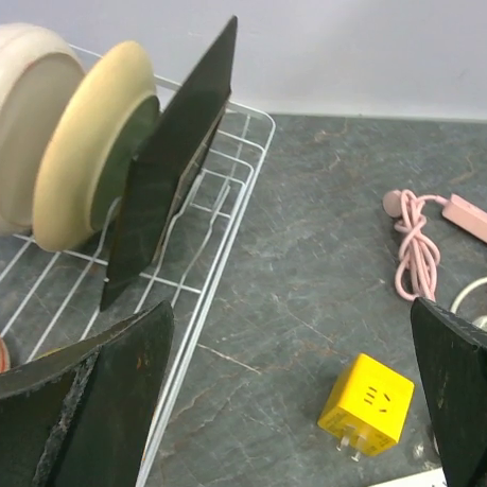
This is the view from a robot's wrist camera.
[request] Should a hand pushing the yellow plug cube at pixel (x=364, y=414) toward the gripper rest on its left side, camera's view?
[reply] no
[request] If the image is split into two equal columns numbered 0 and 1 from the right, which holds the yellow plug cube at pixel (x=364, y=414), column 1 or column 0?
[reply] column 0
